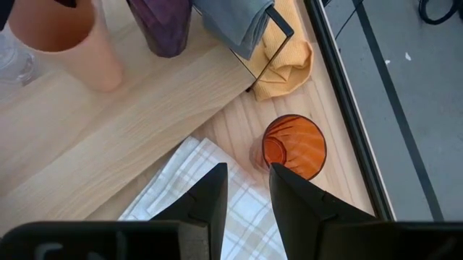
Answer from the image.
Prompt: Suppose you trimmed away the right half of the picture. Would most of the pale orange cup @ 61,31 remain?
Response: yes

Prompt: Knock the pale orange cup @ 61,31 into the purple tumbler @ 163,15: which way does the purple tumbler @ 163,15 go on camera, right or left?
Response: right

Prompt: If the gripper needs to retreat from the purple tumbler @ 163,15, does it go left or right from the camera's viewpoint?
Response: right

